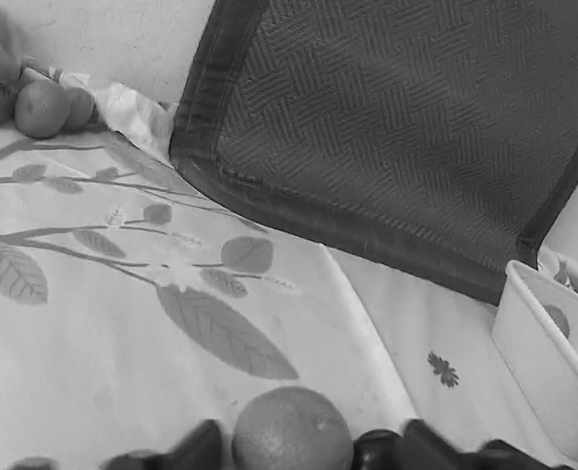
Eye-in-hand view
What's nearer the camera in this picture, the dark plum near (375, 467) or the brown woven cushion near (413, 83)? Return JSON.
{"answer": "dark plum"}

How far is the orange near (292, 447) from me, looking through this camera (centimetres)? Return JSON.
{"answer_cm": 13.6}

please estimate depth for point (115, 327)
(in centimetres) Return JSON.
{"answer_cm": 17.9}

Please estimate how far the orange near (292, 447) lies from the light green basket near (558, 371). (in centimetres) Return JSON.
{"answer_cm": 20.7}

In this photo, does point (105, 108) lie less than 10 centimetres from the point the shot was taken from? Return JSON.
{"answer": false}

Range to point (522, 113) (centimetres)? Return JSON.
{"answer_cm": 39.4}

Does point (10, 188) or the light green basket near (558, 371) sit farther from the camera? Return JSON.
{"answer": "light green basket near (558, 371)"}

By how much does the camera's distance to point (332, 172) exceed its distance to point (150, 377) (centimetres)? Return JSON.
{"answer_cm": 22.7}

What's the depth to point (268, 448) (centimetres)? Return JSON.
{"answer_cm": 13.6}

